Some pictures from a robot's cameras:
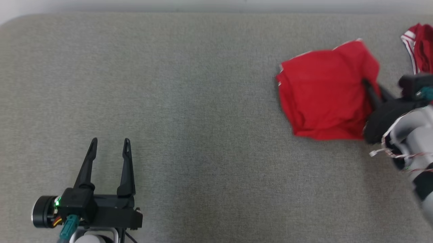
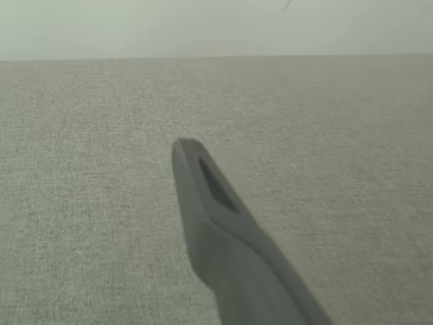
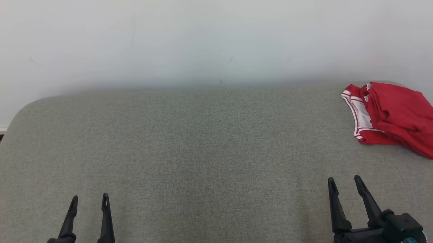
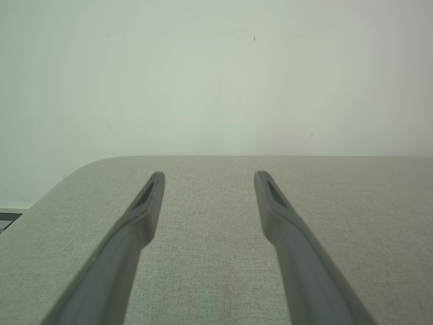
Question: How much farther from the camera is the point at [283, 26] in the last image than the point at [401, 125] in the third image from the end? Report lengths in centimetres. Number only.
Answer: 21.2

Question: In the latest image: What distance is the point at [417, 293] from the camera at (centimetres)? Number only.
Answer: 20.3

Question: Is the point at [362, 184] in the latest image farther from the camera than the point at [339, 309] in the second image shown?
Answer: yes

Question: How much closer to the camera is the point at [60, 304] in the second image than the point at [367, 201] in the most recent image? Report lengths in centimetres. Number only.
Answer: 14.9

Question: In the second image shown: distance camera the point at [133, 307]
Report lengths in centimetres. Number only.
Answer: 18.0

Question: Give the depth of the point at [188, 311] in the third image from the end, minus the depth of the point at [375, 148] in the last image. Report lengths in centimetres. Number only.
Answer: -48.0

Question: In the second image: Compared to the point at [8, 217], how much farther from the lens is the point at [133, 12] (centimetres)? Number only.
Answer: 32.4

